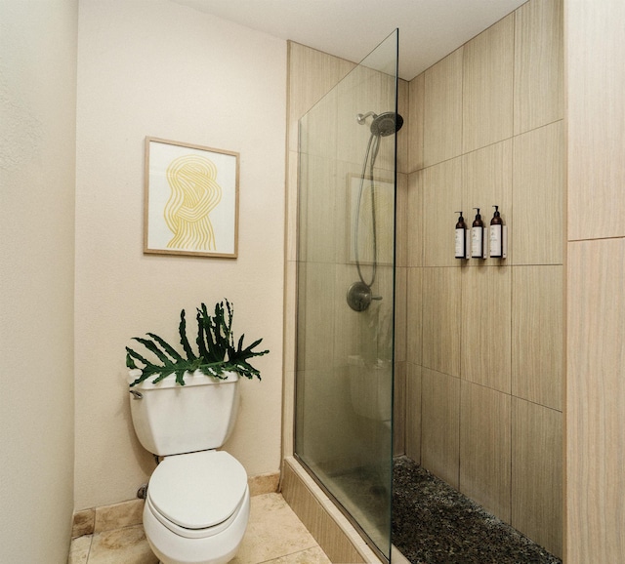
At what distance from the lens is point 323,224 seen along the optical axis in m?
1.94

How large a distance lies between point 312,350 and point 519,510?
1228mm

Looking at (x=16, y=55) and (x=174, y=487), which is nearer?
(x=16, y=55)

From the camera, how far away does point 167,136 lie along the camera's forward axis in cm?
191

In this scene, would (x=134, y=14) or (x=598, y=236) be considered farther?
(x=134, y=14)

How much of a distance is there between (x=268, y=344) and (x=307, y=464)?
0.66 meters

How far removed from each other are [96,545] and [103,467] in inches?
12.3

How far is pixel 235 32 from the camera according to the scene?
207cm

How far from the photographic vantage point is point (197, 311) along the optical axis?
199 centimetres

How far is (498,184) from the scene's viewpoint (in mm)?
2008

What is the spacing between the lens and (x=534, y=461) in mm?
1791

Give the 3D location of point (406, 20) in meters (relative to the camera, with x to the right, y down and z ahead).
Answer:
(0.48, -1.35, 2.02)

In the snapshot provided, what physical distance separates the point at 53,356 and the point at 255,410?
44.2 inches

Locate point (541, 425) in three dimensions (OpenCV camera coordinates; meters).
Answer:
(1.03, 0.65, 1.77)

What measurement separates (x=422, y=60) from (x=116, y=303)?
2.24 meters

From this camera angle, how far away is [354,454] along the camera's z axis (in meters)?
1.63

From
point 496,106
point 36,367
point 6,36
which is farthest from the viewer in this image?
point 496,106

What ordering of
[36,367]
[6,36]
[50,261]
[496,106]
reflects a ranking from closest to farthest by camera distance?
[6,36] → [36,367] → [50,261] → [496,106]

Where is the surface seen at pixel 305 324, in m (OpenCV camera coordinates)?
(-0.04, 0.23, 2.14)

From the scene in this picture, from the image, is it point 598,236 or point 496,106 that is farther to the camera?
point 496,106

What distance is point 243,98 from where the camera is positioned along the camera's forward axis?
82.3 inches

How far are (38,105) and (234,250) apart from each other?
1.09 m

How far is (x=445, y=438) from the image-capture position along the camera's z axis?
2303 mm
